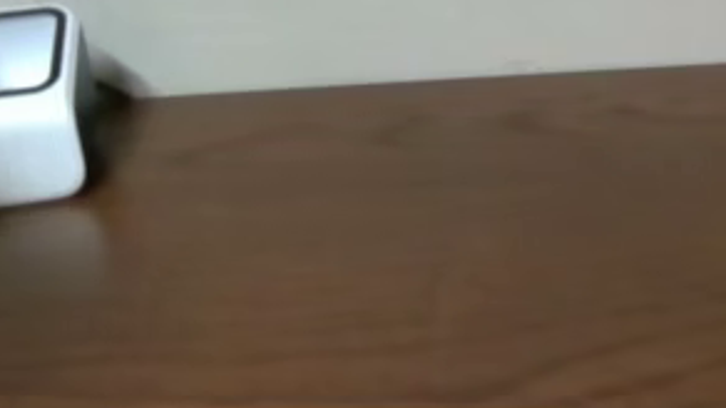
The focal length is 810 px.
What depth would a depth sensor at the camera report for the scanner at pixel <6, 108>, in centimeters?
46.6 centimetres
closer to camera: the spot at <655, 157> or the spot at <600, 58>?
The spot at <655, 157>
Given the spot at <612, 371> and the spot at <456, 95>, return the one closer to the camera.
The spot at <612, 371>
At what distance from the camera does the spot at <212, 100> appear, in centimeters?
60.5 centimetres
